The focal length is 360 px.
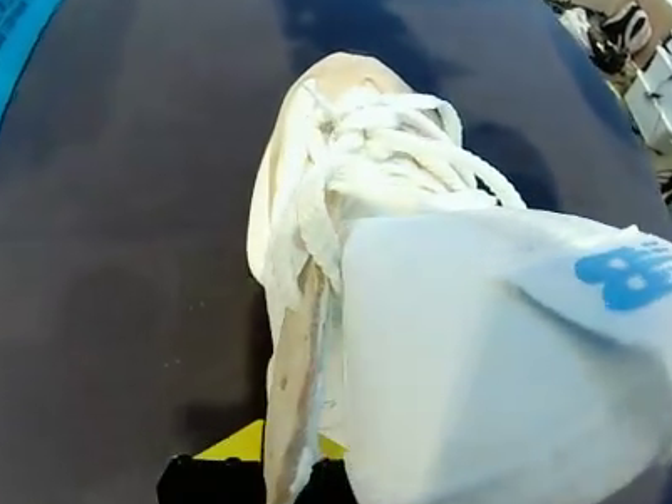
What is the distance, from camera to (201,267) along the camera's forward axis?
0.612 ft

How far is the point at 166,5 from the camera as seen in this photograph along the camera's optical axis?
0.27 m

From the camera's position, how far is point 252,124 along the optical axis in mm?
218

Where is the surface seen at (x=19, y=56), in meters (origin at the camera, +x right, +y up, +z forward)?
(-0.335, 0.239, 0.229)

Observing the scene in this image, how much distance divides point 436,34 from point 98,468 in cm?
41.2

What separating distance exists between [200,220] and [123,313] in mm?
72

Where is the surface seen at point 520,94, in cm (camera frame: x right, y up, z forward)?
(15.9, 13.3, 24.9)

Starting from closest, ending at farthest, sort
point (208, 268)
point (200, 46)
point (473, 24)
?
point (208, 268), point (200, 46), point (473, 24)

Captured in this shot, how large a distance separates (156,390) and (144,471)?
5.0 cm

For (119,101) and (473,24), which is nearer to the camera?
(119,101)

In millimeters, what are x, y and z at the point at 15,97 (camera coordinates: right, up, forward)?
(-319, 177, 229)

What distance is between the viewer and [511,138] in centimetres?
23.1

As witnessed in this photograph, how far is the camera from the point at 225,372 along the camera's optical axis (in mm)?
170

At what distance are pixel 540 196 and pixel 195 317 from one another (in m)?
0.24

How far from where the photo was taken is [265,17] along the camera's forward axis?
258 millimetres

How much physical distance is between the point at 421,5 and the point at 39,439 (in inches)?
18.68

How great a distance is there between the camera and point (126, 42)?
24.8cm

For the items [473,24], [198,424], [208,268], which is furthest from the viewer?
[473,24]

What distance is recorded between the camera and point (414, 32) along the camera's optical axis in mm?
262

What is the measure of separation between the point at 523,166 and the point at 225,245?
208 mm

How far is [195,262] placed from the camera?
18.7 cm

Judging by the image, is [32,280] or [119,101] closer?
[32,280]

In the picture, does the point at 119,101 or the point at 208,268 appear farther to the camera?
the point at 119,101
